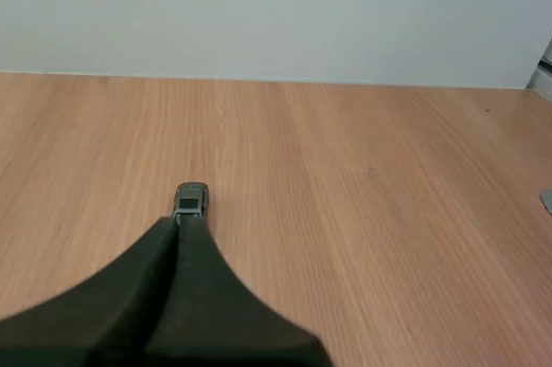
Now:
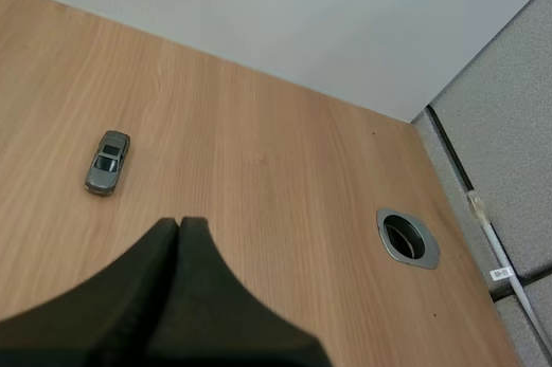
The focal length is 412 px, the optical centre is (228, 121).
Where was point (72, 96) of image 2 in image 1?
[133, 160]
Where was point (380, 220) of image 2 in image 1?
[551, 206]
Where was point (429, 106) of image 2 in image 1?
[542, 62]
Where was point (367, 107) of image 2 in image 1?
[465, 85]
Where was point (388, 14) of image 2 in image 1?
out of view
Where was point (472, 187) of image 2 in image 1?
out of view
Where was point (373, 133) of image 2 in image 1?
[486, 110]
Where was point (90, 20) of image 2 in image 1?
[135, 83]
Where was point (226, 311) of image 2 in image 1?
on the gripper
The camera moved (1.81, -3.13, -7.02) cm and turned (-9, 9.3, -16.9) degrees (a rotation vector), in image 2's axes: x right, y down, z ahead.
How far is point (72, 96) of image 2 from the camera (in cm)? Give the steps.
Same point in image 1: (133, 160)
Lens distortion: small
Without the rotation = (133, 160) rotated by (9, -9.3, 16.9) degrees = (62, 55)
Disparity in y = 55 - 96 = -41 px
Pixels from centre = 55 - 121 = -66 px
Depth = (focal length * move down - pixels from centre * move ahead) / disparity = (412 * (-3.13) - (-66) * (-7.02)) / (-41) = (-1289.56 - 463.32) / (-41) = -1752.88 / (-41) = 42.8 cm
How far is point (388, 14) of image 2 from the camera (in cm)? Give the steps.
Same point in image 1: out of view, so can't triangulate
Estimated depth ≈ 52.9 cm
